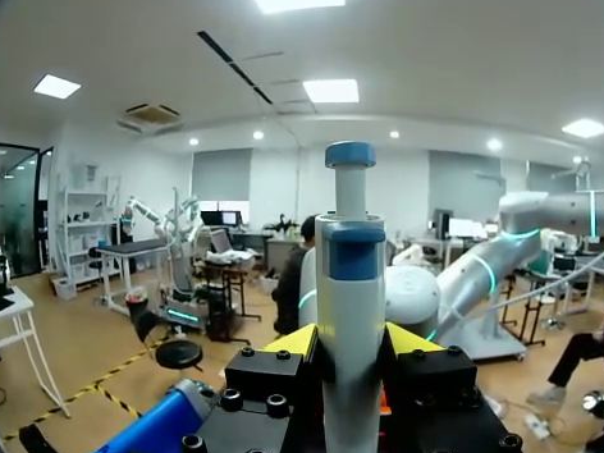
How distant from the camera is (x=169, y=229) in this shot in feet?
10.01

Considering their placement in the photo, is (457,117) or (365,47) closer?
(365,47)

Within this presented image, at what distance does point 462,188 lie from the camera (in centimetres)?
477.3

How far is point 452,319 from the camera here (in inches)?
15.87

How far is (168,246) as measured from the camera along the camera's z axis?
2.61 m

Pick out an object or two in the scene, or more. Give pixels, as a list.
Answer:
- pipette (351,287)

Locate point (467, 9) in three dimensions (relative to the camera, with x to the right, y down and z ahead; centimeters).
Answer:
(102.8, -149.1, 112.8)

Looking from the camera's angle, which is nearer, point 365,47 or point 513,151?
point 365,47

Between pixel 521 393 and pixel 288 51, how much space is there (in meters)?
3.35

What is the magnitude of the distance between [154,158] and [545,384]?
6.77m

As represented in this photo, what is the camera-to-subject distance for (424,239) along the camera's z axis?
4.75 metres

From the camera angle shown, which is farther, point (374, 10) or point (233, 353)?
point (233, 353)

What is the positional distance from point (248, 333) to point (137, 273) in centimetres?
332.8

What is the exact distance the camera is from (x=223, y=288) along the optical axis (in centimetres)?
266.0

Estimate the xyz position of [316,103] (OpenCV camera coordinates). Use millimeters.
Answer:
(151, -1643, 3363)

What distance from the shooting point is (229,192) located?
590.4cm

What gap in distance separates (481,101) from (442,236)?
2.81 m

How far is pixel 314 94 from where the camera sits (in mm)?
2935
